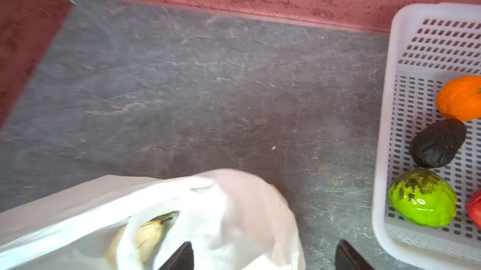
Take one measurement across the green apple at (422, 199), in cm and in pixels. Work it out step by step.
Physical size ≈ 6.8 cm
Edges: (410, 220), (438, 175)
Size in the image = √((438 − 410)² + (220 − 175)²) = 53 px
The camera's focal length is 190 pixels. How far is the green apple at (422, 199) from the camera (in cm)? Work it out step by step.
Depth = focal length × physical size ÷ size in the image = 190 × 6.8 ÷ 53 = 24.4 cm
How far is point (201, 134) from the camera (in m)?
0.396
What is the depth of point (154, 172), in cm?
38.7
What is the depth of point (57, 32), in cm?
52.4
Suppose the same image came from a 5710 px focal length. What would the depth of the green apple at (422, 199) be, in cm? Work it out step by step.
Depth = focal length × physical size ÷ size in the image = 5710 × 6.8 ÷ 53 = 732.6 cm
